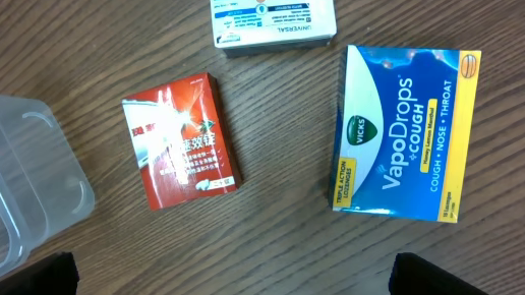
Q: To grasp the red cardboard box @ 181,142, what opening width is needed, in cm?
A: 7.1 centimeters wide.
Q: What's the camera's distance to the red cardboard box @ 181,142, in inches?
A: It's roughly 9.3 inches from the lens.
